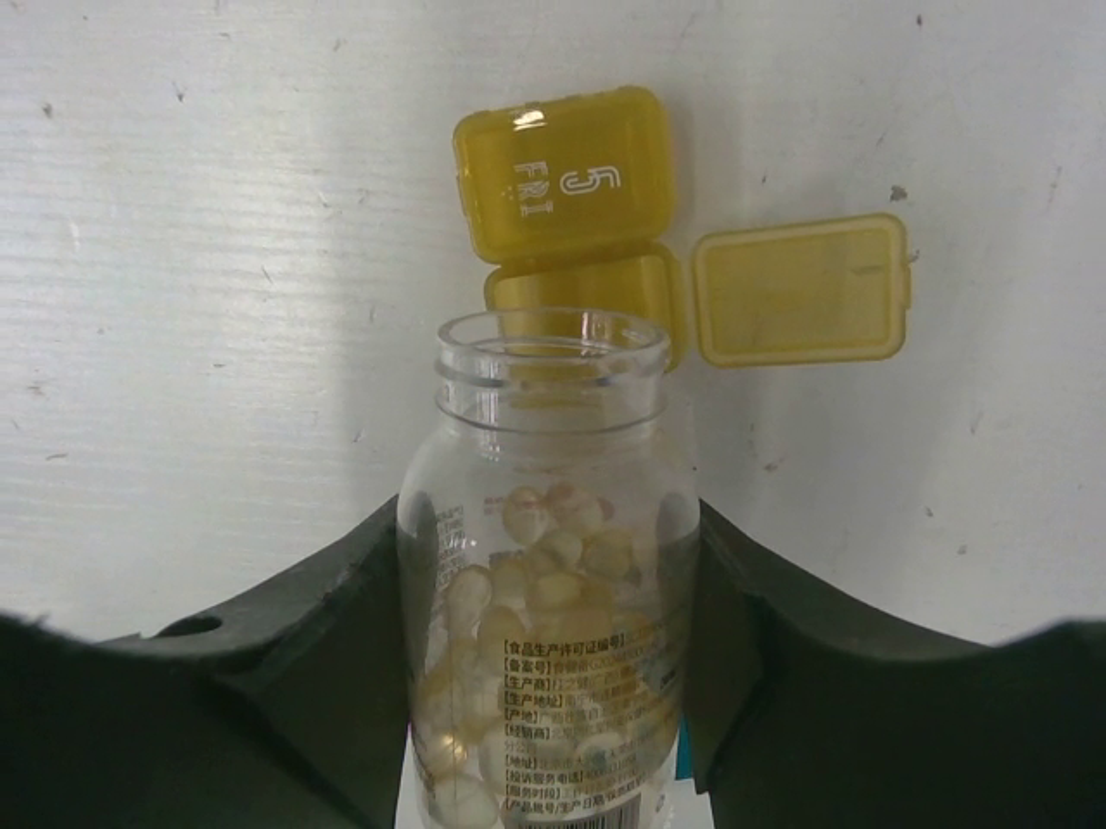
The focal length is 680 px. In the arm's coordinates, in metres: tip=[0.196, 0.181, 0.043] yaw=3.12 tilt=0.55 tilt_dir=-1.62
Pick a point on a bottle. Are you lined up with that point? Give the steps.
Bottle: pixel (550, 505)
Going straight down, the gripper lands at: (549, 498)
Gap right in the picture ≈ 0.000 m
Gap up in the picture ≈ 0.023 m
Picture right, in the arm's axes = (cos(yaw), sin(yaw)) = (cos(3.12), sin(3.12)) = (-1.000, 0.022)
Picture up, in the arm's axes = (-sin(yaw), cos(yaw)) = (-0.022, -1.000)
Move = gap right × picture right + gap up × picture up = 0.000 × (-1.000, 0.022) + 0.023 × (-0.022, -1.000) = (-0.001, -0.023) m
Target = tip + move = (0.196, 0.181) + (-0.001, -0.023) = (0.195, 0.158) m
Length of the move = √((-0.001)² + (-0.023)²) = 0.023 m
Lined up (within 0.02 m)? 0.023 ≥ 0.02, so no
